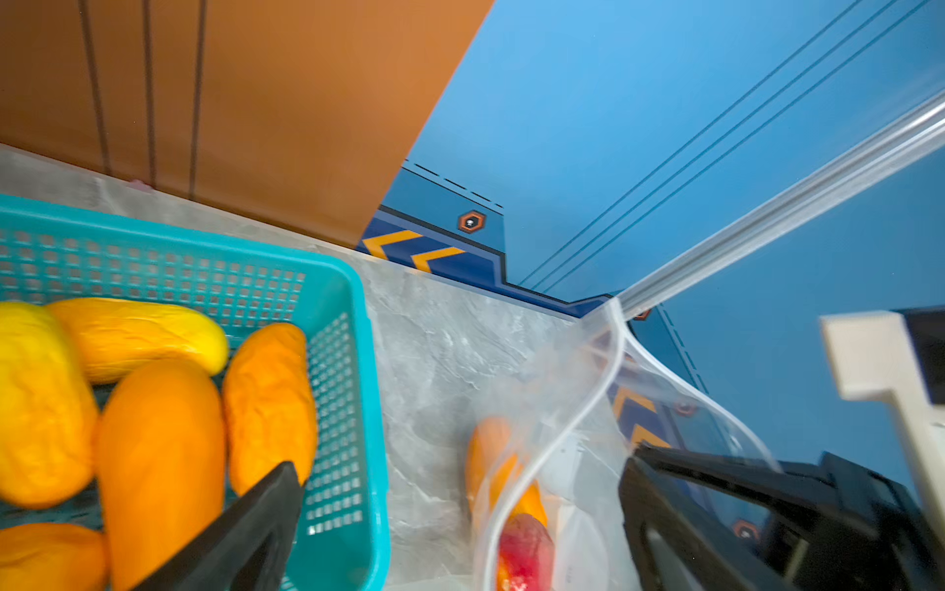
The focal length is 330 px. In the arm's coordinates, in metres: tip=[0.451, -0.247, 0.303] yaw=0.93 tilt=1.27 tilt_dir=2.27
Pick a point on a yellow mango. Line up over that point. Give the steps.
Yellow mango: at (123, 333)
Where the gripper would land: (253, 557)
Gap right in the picture ≈ -0.143 m
Gap up in the picture ≈ 0.114 m
Picture right, in the arm's axes = (cos(yaw), sin(yaw)) = (cos(0.93), sin(0.93)) = (0.598, 0.802)
Picture up, in the arm's axes = (-sin(yaw), cos(yaw)) = (-0.802, 0.598)
Move = gap right × picture right + gap up × picture up = -0.143 × (0.598, 0.802) + 0.114 × (-0.802, 0.598) = (-0.177, -0.047) m
Target = tip + move = (0.451, -0.247) + (-0.177, -0.047) = (0.274, -0.294) m
Length of the move = √((-0.177)² + (-0.047)²) = 0.183 m
Lined up before the move (within 0.02 m)? 0.183 ≥ 0.02, so no
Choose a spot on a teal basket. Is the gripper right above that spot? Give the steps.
Teal basket: at (70, 253)
Where the gripper would land: (253, 557)
Gap right in the picture ≈ -0.191 m
Gap up in the picture ≈ 0.147 m
Picture right, in the arm's axes = (cos(yaw), sin(yaw)) = (cos(0.93), sin(0.93)) = (0.598, 0.802)
Picture up, in the arm's axes = (-sin(yaw), cos(yaw)) = (-0.802, 0.598)
Move = gap right × picture right + gap up × picture up = -0.191 × (0.598, 0.802) + 0.147 × (-0.802, 0.598) = (-0.232, -0.065) m
Target = tip + move = (0.451, -0.247) + (-0.232, -0.065) = (0.219, -0.312) m
Length of the move = √((-0.232)² + (-0.065)²) = 0.241 m
Lined up (within 0.02 m)? 0.241 ≥ 0.02, so no
